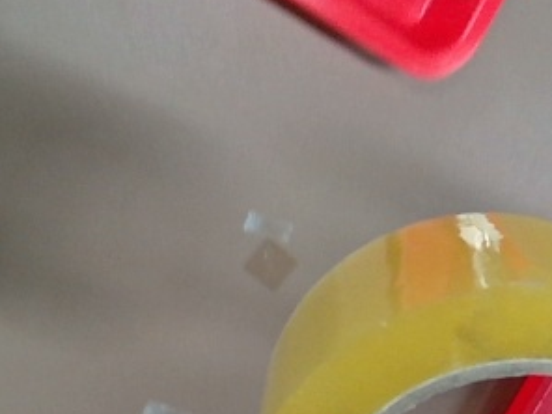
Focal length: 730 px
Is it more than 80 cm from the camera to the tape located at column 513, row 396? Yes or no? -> No
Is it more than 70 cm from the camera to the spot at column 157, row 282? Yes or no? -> No
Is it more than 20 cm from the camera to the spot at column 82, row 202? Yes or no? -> Yes
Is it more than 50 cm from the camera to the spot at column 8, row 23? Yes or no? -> No
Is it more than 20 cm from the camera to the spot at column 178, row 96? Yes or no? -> Yes
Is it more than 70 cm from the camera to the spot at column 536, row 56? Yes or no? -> No
